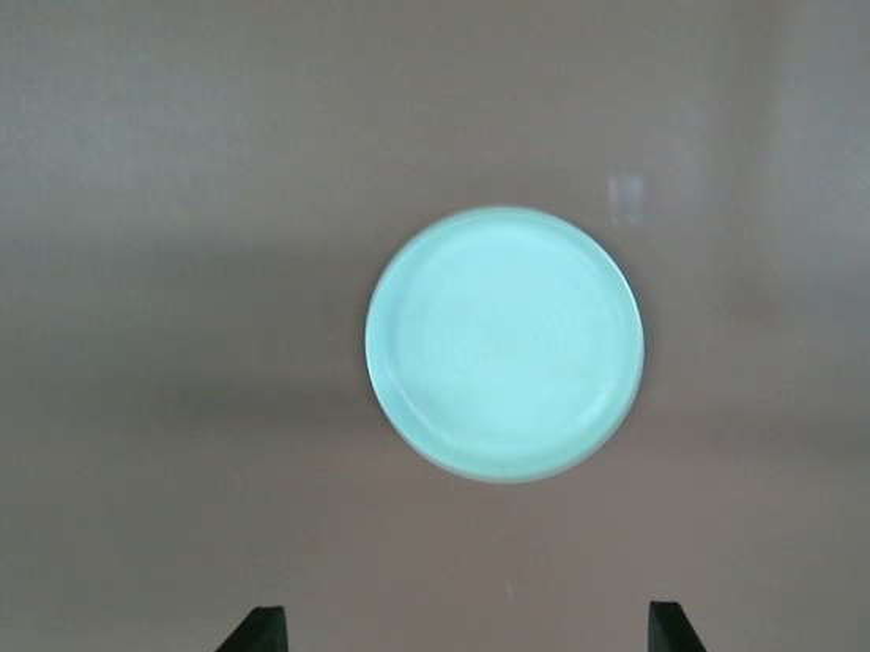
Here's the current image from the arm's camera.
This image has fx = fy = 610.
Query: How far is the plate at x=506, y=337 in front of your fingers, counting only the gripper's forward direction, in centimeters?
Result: 26.6 cm.
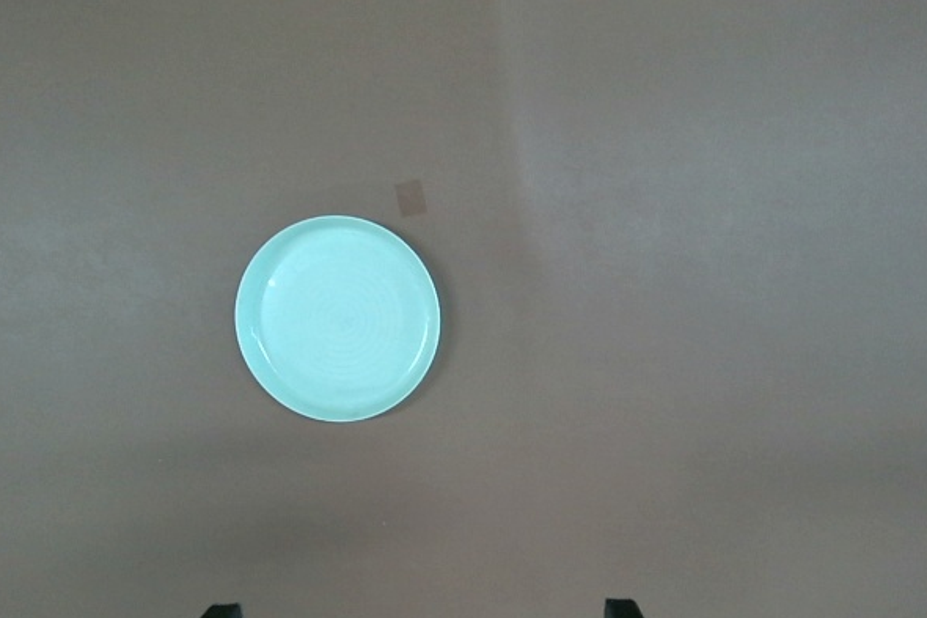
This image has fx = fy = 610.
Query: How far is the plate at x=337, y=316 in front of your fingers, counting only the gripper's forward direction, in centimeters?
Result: 40.5 cm.
